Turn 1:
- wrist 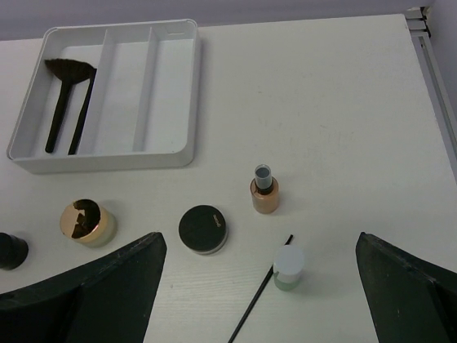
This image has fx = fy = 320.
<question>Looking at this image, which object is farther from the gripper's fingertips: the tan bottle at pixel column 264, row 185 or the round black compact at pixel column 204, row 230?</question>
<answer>round black compact</answer>
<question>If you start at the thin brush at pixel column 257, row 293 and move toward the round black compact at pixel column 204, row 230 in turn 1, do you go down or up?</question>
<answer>up</answer>
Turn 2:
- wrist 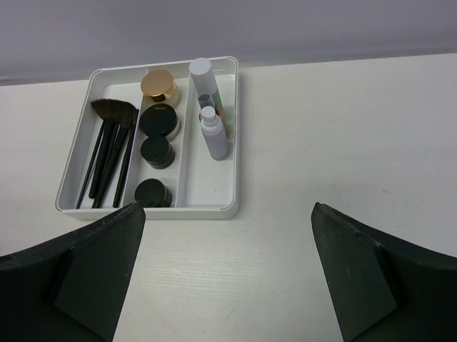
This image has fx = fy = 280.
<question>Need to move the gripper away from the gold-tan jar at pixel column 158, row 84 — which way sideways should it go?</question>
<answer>right</answer>
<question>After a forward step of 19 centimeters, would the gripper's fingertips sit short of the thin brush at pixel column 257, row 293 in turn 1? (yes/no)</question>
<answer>no</answer>
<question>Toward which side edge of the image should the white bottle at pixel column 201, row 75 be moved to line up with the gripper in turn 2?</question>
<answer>right</answer>
